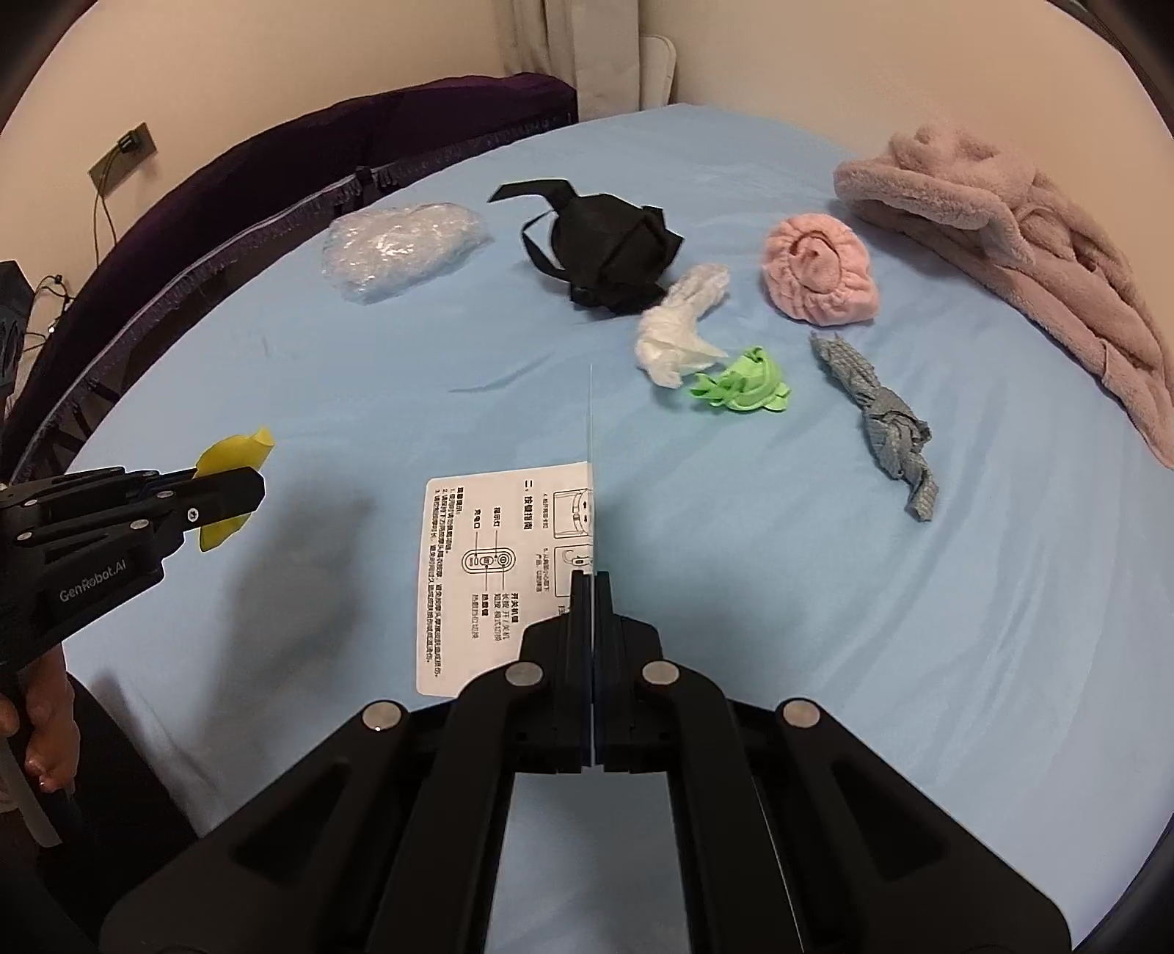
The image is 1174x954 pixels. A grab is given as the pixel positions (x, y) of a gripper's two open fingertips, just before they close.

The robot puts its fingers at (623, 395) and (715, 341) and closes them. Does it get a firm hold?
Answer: Yes

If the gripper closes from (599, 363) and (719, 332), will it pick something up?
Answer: Yes

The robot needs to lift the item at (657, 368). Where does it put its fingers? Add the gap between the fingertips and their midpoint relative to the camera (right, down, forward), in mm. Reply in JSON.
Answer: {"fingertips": [[630, 406], [703, 332]], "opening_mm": 80, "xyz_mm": [50, -64, 265]}

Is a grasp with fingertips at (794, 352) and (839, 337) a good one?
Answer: No

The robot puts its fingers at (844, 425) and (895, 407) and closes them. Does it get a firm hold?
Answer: Yes

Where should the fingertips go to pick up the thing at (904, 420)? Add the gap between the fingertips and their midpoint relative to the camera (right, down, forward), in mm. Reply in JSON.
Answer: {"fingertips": [[829, 426], [941, 437]], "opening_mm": 85, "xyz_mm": [182, -24, 227]}

